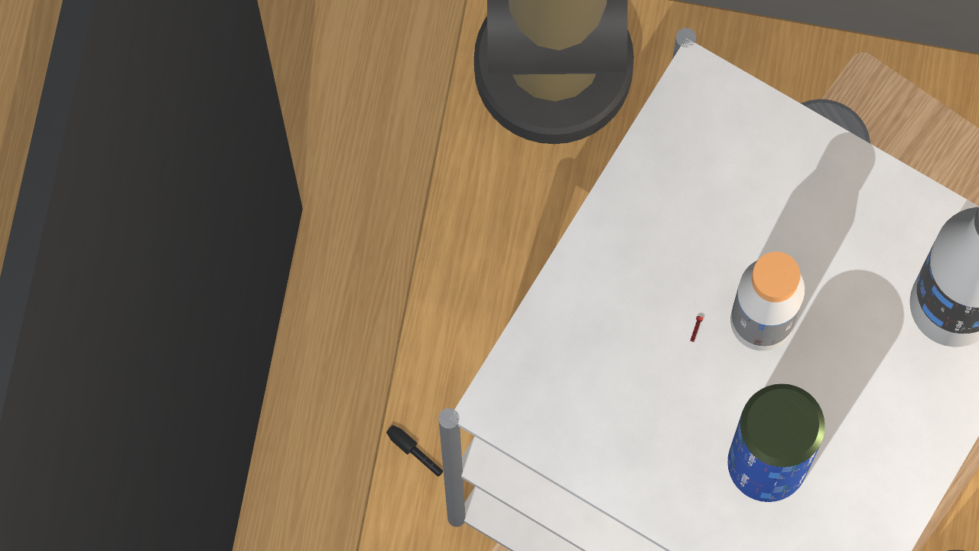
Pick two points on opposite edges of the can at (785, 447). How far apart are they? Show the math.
Actual size ≈ 5.1 cm
Opposite edges: (737, 425), (812, 459)
Size in pixels = √((812 - 737)² + (459 - 425)²) = 82 px
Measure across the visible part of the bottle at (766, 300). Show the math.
Actual size ≈ 4.2 cm
Opposite edges: (736, 291), (799, 310)
Size in pixels = √((799 - 736)² + (310 - 291)²) = 66 px
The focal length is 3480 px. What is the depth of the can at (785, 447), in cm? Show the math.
Depth = focal length × actual size / size in pixels = 3480 × 5.1 / 82 = 216.4 cm
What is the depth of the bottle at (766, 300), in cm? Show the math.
Depth = focal length × actual size / size in pixels = 3480 × 4.2 / 66 = 221.5 cm
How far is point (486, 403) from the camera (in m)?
2.310
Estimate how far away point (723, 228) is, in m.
2.338
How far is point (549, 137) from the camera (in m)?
2.737
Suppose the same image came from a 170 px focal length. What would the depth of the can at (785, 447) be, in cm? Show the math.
Depth = focal length × actual size / size in pixels = 170 × 5.1 / 82 = 10.6 cm
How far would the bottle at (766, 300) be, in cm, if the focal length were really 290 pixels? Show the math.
Depth = focal length × actual size / size in pixels = 290 × 4.2 / 66 = 18.5 cm
